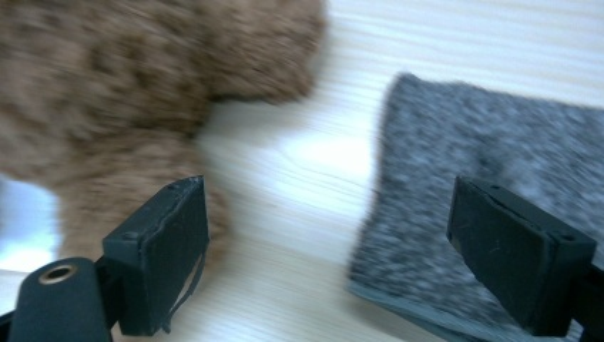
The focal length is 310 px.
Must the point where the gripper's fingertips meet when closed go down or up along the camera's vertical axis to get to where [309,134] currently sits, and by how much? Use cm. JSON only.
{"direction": "up", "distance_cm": 3.0}

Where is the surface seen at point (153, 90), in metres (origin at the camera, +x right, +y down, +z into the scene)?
(-0.081, -0.044, 0.167)

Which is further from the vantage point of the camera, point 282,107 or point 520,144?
point 282,107

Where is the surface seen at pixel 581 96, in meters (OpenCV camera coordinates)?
(0.182, -0.048, 0.199)

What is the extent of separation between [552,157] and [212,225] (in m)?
0.182

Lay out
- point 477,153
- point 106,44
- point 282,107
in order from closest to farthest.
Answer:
point 106,44 → point 477,153 → point 282,107

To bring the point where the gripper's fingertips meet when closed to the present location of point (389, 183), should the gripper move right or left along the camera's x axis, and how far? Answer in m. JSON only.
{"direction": "right", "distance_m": 0.038}

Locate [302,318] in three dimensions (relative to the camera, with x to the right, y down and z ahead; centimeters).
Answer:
(0.1, 7.5, 15.7)

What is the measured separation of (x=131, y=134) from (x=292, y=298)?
12.8 centimetres

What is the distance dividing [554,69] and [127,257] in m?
0.270

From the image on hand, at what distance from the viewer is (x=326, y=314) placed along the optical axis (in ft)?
0.516

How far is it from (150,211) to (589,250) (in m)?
0.094

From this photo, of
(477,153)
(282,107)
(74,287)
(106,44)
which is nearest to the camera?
(74,287)

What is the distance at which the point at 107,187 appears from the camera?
0.559ft

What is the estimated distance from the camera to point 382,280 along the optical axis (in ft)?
0.462

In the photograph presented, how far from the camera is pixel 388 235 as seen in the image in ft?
0.492

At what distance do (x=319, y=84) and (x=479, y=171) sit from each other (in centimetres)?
11.6

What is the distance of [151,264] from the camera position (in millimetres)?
66

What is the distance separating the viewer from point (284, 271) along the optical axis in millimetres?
167

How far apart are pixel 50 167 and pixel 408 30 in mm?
251

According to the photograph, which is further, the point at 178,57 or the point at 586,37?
the point at 586,37

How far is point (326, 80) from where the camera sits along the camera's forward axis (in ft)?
0.720

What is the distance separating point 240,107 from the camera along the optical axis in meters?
0.215

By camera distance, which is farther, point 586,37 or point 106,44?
point 586,37

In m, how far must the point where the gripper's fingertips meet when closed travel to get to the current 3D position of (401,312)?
0.072

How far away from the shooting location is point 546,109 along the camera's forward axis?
17.8 cm

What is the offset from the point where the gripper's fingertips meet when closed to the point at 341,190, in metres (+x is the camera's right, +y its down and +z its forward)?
(0.015, 0.005, 0.072)
